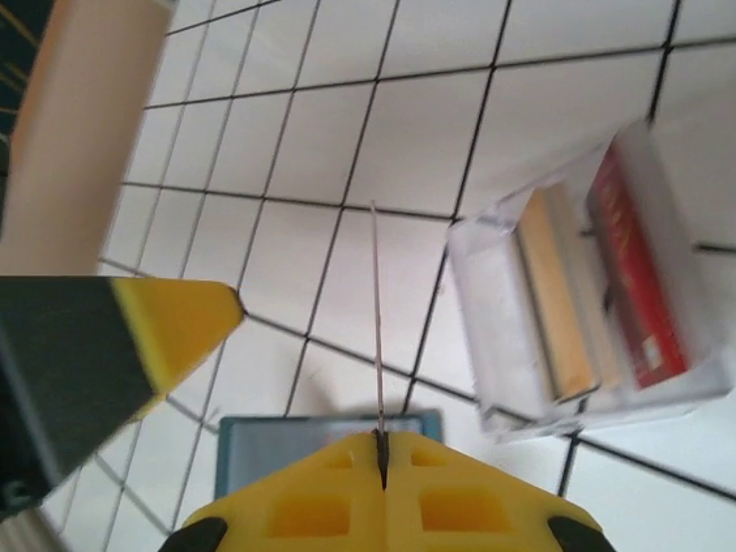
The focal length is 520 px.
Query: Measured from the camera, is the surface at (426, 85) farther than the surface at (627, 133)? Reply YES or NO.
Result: YES
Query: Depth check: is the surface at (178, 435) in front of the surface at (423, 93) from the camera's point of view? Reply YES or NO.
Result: NO
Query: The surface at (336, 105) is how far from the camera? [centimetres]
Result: about 41.2 centimeters
